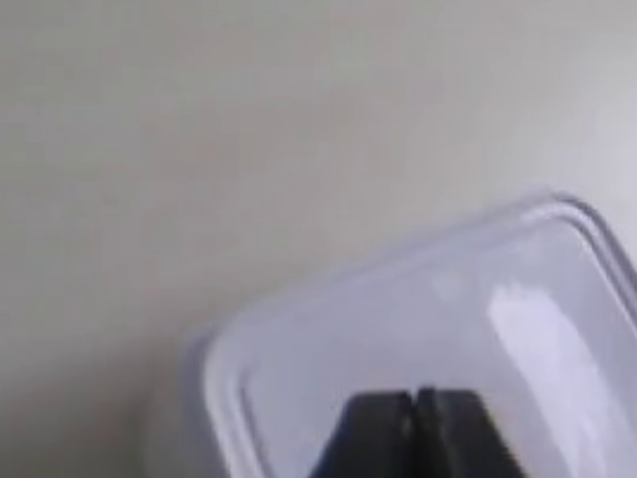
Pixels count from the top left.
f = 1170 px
Prompt: Depth estimate for the container at (x=574, y=338), please.
Response: 40.7 centimeters or so.

Prompt: Range to point (x=369, y=441)?
Response: Roughly 10.4 centimeters from the viewpoint.

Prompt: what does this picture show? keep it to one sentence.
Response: a blurry close-up of a pale, rounded-corner container with a lid on a plain light surface, with the dark tips of a gripper at the bottom edge.

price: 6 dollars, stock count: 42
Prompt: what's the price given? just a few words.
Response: 6 dollars

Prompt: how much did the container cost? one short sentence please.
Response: i can't tell its price from the photo.

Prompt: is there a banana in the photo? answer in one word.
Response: no

Prompt: Find the distance between point (x=552, y=5) and the camera.
Response: Its depth is about 57.2 centimeters.

